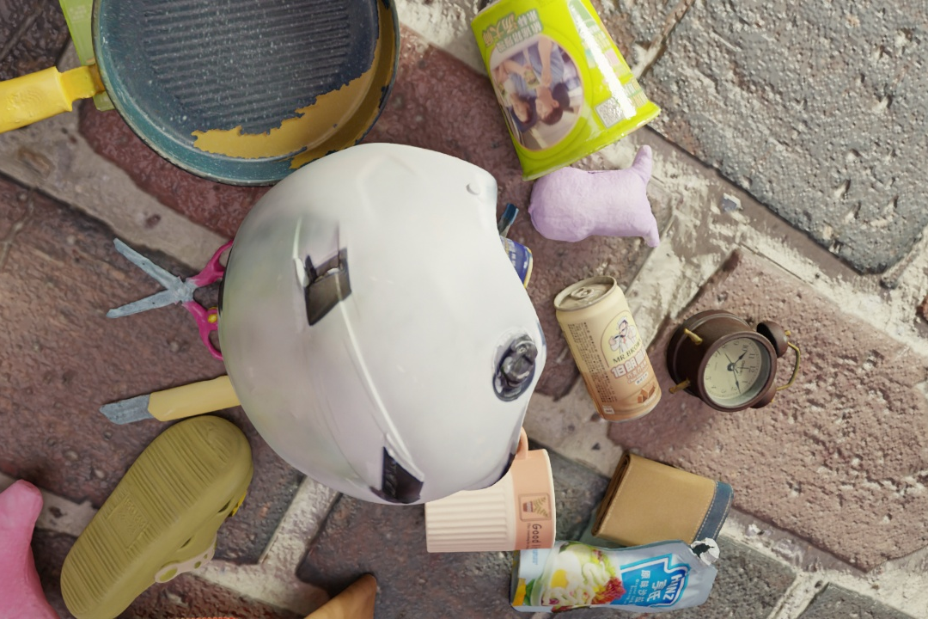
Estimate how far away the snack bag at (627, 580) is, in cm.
73.0
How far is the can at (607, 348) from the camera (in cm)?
66.7
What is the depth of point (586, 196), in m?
0.619
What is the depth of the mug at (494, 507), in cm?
66.8
